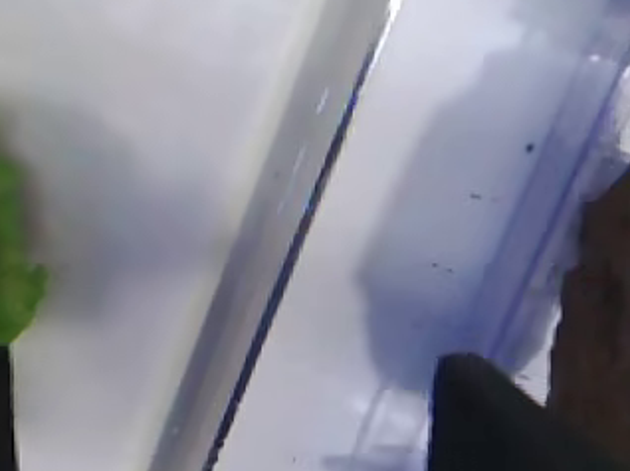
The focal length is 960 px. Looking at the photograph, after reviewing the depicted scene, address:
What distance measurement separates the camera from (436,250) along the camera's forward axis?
9.91 inches

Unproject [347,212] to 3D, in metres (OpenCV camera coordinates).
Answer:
(0.008, -0.006, 0.250)

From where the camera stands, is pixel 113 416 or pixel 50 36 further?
pixel 113 416

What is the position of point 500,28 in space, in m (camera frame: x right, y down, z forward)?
(0.045, -0.050, 0.239)

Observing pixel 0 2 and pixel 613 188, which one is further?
pixel 0 2

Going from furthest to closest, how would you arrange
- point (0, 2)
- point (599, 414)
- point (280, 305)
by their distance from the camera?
point (280, 305) > point (0, 2) > point (599, 414)

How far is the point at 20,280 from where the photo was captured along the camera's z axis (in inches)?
9.17

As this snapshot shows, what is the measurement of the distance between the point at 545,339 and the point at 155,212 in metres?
0.106

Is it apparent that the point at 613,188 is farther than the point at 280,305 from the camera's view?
No

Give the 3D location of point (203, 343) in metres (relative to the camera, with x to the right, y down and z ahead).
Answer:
(-0.030, 0.029, 0.256)

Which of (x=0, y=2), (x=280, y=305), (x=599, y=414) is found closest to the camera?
(x=599, y=414)

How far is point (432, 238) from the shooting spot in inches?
9.88

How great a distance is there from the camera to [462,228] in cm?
25.0

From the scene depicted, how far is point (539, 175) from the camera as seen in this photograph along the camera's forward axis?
9.71 inches

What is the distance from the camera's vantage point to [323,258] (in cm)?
25.3

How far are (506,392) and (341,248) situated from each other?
14.5cm

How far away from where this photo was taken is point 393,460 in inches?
10.43

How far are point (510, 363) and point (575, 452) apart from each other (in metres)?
0.165

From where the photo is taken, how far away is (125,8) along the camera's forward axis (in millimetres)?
236

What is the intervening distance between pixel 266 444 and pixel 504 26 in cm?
12.5

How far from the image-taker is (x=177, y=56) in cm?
23.9

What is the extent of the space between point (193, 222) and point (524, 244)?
84 millimetres
